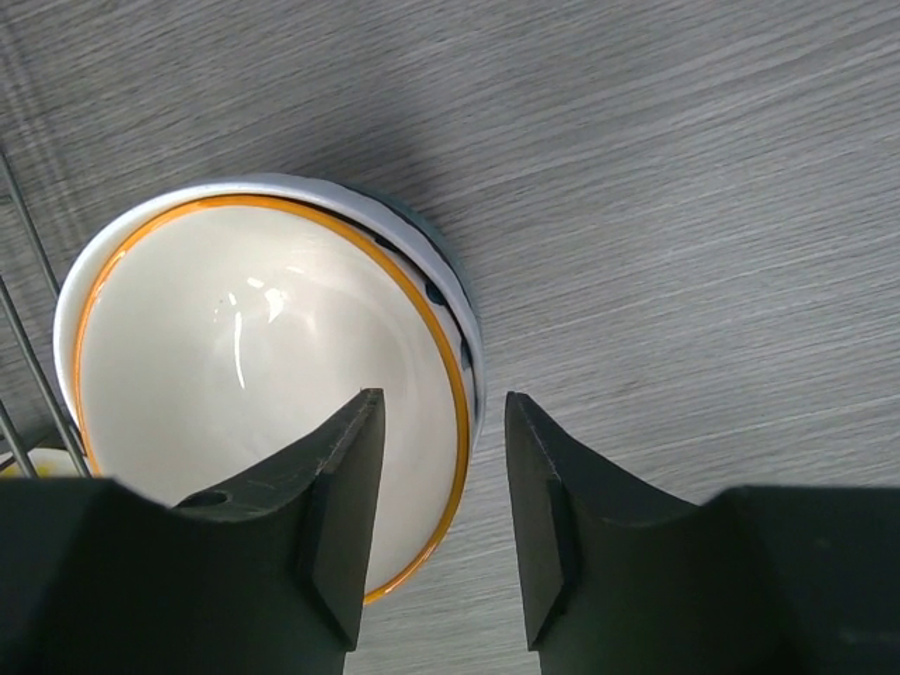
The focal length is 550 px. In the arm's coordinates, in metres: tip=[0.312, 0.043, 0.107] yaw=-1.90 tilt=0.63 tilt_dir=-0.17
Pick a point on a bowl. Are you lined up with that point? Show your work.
Bowl: pixel (227, 317)
Where the gripper would land, going straight down: (441, 403)
Offset right in the image ~ -0.066 m
Offset up in the image ~ 0.020 m
Image right, in the arm's axes = (cos(yaw), sin(yaw)) = (cos(-1.90), sin(-1.90)) = (-0.323, -0.946)
Image up, in the arm's axes = (-sin(yaw), cos(yaw)) = (0.946, -0.323)
Move = offset right * image right + offset up * image up = -0.066 * (-0.323, -0.946) + 0.020 * (0.946, -0.323) = (0.040, 0.056) m
Target = tip + move = (0.312, 0.043) + (0.040, 0.056) = (0.352, 0.099) m
Distance to move = sqrt(0.040**2 + 0.056**2) = 0.069 m
Lined up (within 0.02 m)? 0.069 >= 0.02, so no
